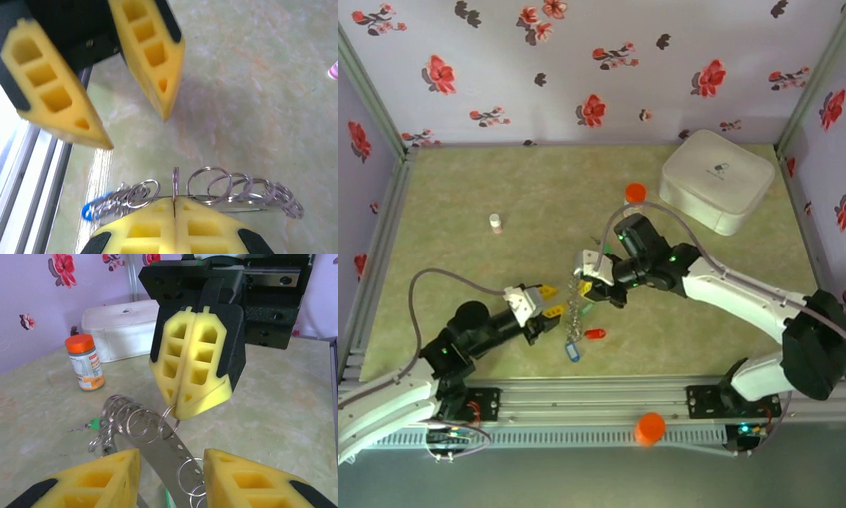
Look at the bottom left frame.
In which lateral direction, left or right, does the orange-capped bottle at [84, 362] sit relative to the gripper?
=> Left.
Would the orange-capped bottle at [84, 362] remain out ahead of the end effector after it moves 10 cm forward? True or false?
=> True.
